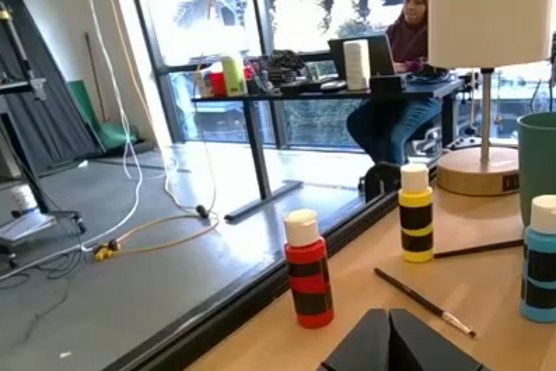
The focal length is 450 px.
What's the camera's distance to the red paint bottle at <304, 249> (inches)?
Around 14.2 inches
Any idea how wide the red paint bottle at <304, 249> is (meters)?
Around 0.031 meters
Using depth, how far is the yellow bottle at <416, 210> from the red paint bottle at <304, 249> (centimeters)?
Around 14.3 centimeters
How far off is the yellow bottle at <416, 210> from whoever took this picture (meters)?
Around 0.451 meters
